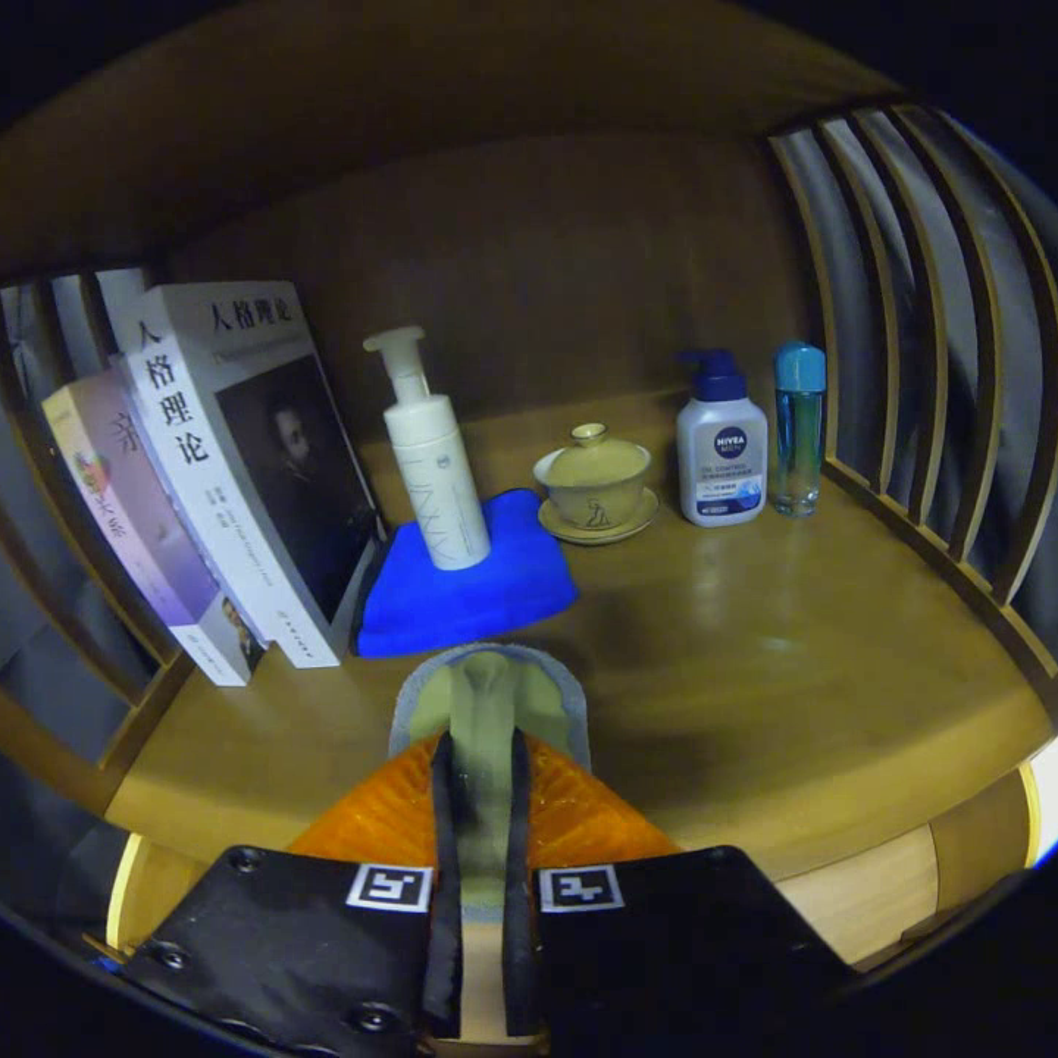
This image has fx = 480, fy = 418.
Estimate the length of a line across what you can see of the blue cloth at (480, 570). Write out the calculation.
True span ≈ 13.5 cm
Edges: (365, 607), (559, 545)
Apparent span = √((559 − 365)² + (607 − 545)²) = 204 px
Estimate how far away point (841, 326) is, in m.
0.25
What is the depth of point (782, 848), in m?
0.12
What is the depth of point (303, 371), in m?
0.31
